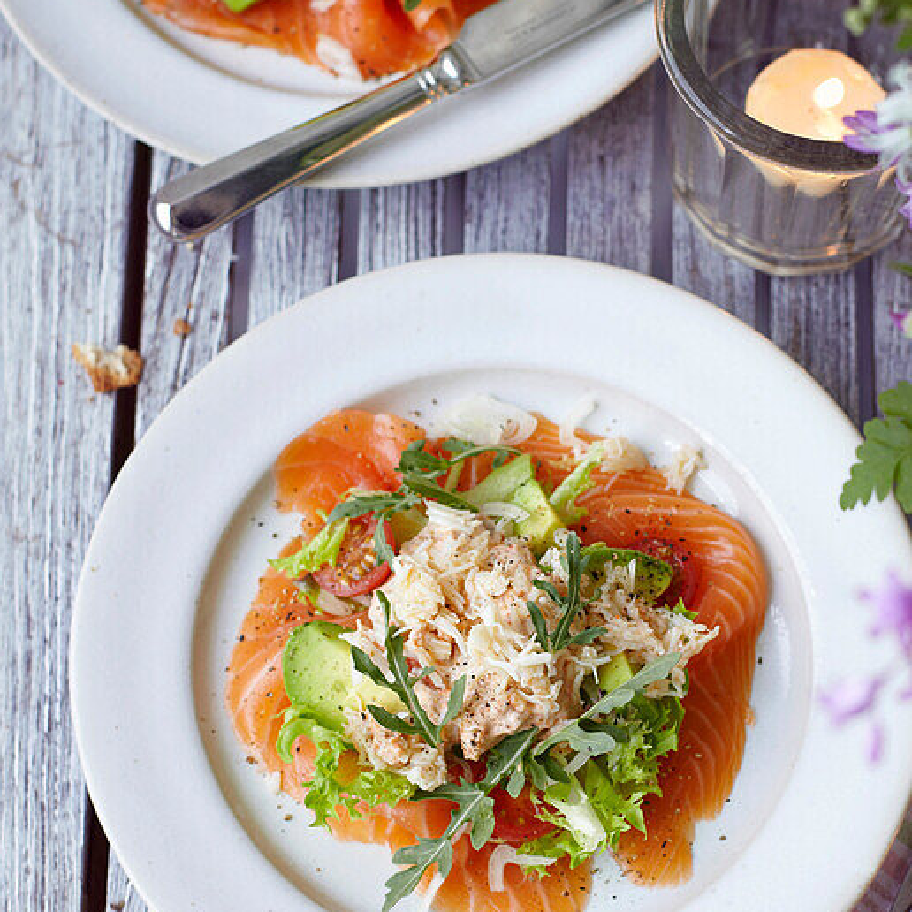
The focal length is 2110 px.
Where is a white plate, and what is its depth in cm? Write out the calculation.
Position in the image: (329, 884)
Edge pixels: (101, 815), (900, 524)
Size in pixels = sqrt((900 - 101)^2 + (815 - 524)^2) = 850 px
Actual size ≈ 26.6 cm
Depth = focal length * actual size / size in pixels = 2110 * 26.6 / 850 = 66.0 cm
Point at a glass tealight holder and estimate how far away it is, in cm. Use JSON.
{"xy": [766, 18], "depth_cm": 73.6}
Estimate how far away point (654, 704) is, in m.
0.644
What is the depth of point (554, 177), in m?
0.744
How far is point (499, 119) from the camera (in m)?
0.699
